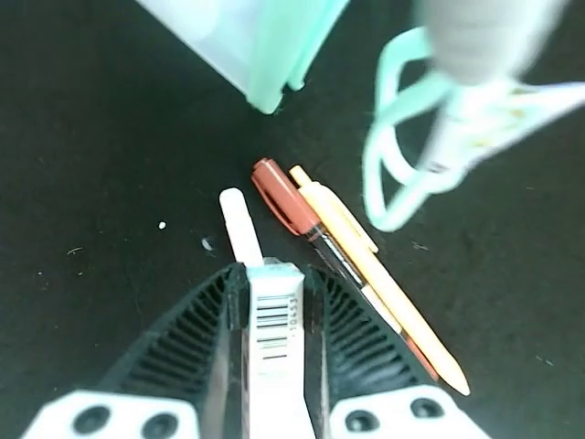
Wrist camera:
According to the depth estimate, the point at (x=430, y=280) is 246 millimetres from the camera.
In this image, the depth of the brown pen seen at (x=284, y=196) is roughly 212 millimetres.
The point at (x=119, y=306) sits 222 millimetres from the camera.
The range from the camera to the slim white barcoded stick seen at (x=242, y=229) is 211 millimetres.
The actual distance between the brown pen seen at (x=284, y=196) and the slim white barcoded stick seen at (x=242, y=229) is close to 27 millimetres.
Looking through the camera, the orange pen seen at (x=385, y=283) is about 215 millimetres away.
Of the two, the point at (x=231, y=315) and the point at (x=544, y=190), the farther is the point at (x=544, y=190).
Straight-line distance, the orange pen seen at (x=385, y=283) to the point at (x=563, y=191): 141 millimetres.
